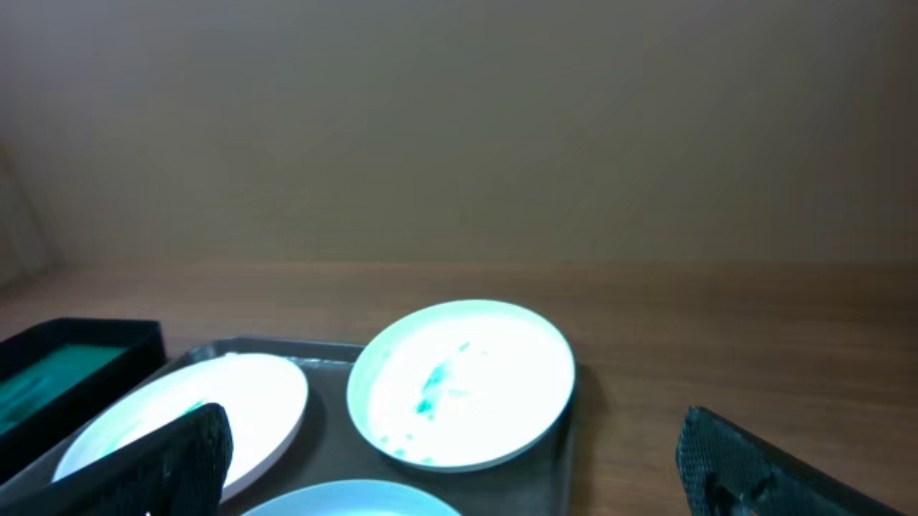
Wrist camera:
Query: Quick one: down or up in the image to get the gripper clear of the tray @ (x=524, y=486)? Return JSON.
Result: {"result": "up"}
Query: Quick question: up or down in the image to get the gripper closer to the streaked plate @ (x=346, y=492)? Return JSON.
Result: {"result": "down"}
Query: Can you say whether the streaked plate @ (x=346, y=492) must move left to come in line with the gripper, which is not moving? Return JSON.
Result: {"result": false}
